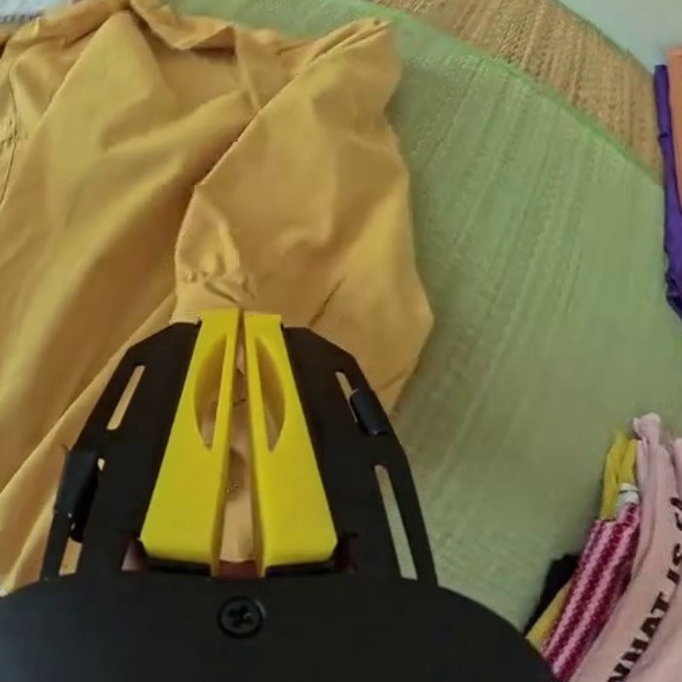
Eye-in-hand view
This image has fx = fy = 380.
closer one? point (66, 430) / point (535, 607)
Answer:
point (66, 430)
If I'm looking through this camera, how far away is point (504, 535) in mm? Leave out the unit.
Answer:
300
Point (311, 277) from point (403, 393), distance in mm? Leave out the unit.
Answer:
117
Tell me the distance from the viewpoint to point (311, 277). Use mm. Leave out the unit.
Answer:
287
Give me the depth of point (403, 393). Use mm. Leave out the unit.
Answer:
307
